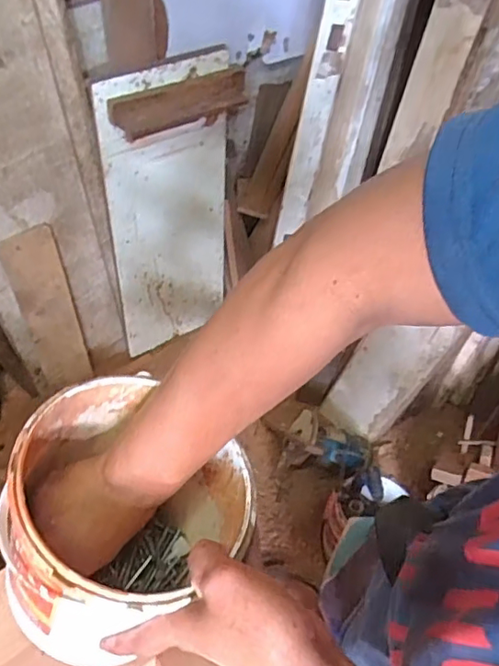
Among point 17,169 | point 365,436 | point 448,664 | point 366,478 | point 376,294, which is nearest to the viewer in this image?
point 376,294

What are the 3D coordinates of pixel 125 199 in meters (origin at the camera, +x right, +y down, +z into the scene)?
(-0.344, -0.364, 1.523)

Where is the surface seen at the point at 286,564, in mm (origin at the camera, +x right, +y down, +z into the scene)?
(92, 594, 1409)

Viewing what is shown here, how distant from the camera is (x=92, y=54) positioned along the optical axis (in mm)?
1401

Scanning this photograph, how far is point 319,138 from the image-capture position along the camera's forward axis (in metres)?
1.483

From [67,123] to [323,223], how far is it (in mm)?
1138

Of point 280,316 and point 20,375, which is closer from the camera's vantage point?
point 280,316

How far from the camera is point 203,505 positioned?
0.499 meters

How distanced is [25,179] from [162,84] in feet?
1.345

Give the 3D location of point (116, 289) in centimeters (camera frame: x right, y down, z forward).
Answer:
(-41.0, -13.1, 167.6)

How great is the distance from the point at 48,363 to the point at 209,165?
2.421 ft

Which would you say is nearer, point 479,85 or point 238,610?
point 238,610

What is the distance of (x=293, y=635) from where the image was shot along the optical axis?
313mm

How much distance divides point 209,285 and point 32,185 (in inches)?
27.74

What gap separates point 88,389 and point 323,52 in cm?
124.4

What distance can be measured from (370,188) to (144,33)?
4.437 feet

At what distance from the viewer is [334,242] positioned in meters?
0.317

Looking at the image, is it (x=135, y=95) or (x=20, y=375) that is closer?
(x=135, y=95)

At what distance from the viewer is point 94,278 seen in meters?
1.596

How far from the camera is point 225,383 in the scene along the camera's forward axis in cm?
35.8

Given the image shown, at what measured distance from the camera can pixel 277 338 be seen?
335mm

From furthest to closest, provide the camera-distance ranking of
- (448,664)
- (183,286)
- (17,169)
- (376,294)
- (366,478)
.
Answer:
(183,286) → (366,478) → (17,169) → (448,664) → (376,294)

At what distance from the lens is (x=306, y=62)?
171.2cm
